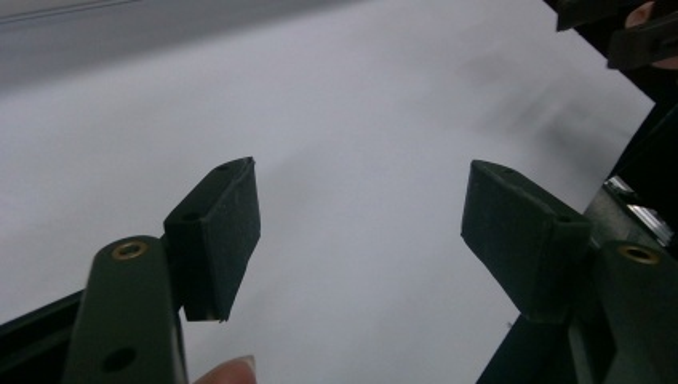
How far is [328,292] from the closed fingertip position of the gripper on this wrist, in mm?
97

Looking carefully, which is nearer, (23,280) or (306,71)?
(23,280)

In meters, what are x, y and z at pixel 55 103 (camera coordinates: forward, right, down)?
(0.177, -0.146, -0.046)

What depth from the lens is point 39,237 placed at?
0.150 meters

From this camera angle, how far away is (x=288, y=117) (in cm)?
22.7

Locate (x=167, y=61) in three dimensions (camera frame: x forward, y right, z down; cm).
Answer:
(21.2, -10.6, -8.0)

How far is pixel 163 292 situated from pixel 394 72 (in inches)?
10.43

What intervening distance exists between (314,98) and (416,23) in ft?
0.519

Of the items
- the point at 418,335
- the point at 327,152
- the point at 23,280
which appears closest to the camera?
the point at 23,280

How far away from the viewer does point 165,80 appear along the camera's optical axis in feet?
0.675

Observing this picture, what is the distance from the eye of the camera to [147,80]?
20.1 centimetres

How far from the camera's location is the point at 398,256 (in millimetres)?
211

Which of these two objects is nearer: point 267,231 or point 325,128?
point 267,231

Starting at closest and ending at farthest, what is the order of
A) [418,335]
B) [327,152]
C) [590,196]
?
[418,335], [327,152], [590,196]

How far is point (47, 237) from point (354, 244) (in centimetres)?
14.7

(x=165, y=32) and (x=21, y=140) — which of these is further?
(x=165, y=32)

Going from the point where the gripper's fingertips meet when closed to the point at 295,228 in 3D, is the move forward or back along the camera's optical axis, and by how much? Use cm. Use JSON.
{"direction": "forward", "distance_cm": 8.7}

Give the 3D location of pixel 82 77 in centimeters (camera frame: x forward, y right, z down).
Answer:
(18.8, -14.0, -6.3)

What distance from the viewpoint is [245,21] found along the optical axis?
0.250 m

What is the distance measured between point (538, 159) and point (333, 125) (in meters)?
0.191

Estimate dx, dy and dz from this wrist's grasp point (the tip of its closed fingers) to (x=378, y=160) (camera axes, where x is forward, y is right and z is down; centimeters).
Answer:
(13.0, 2.2, -1.7)

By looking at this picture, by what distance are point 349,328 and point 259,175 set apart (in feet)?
0.321

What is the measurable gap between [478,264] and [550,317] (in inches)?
6.26

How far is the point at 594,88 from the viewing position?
15.83 inches

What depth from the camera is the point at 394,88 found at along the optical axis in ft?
0.909

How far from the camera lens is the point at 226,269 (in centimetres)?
7.9

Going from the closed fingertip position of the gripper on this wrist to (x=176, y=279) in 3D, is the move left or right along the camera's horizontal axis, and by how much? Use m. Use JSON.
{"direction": "left", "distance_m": 0.038}
